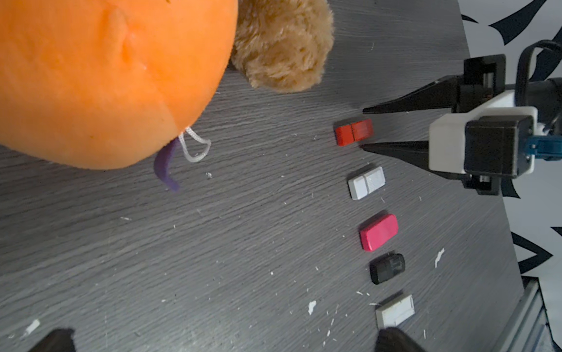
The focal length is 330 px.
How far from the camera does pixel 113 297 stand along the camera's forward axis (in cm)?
15.7

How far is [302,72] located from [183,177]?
0.093 metres

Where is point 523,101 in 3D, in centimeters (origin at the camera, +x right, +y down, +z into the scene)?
(17.5, -5.3, 28.0)

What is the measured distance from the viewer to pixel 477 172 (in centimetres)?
22.3

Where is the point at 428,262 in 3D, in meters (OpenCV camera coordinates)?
(0.162, 0.092, 0.417)

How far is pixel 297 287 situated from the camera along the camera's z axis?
0.258 meters

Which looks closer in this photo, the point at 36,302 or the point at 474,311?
the point at 36,302

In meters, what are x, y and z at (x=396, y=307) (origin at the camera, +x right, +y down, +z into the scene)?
(0.104, 0.116, 0.341)

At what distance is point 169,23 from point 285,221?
180 mm

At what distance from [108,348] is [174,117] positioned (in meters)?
0.118

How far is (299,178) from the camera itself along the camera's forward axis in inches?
10.79

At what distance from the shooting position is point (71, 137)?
0.099 meters

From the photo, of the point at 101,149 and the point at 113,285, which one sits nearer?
the point at 101,149

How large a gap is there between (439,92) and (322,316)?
19.3 centimetres

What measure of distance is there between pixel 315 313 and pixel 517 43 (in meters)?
0.633

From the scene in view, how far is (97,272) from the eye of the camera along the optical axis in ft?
0.501

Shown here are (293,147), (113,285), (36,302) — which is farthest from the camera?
(293,147)

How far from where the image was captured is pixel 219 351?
201 mm

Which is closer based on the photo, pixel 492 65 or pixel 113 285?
pixel 113 285

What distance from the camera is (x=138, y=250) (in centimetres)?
16.9

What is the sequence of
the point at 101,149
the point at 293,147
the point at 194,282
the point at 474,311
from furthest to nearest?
the point at 474,311, the point at 293,147, the point at 194,282, the point at 101,149

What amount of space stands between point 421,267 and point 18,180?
39.5cm

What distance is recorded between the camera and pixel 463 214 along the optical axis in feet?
1.678
